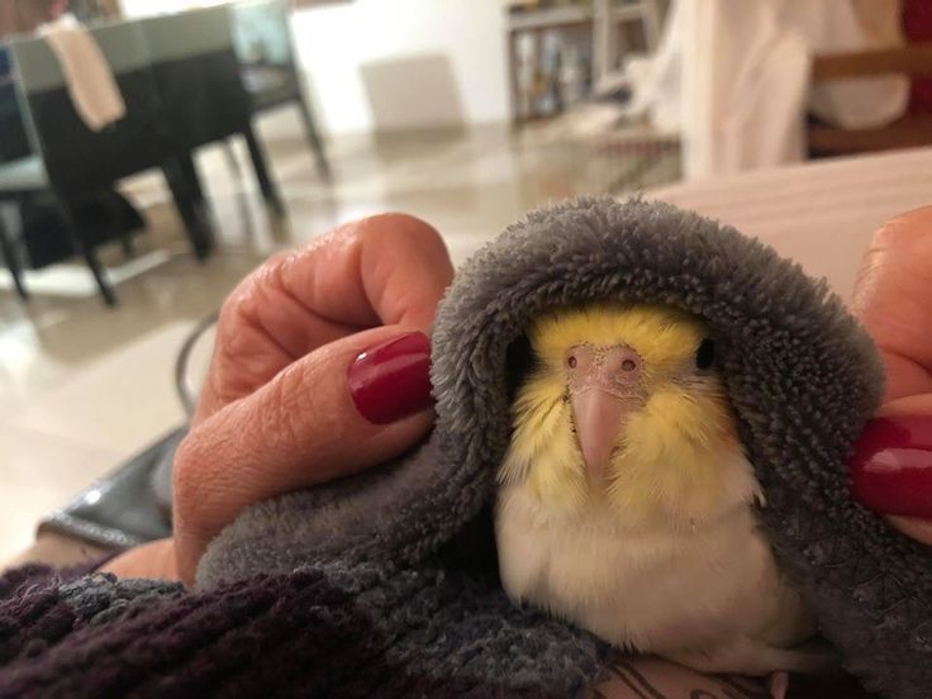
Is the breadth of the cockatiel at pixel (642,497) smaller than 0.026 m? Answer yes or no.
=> No.
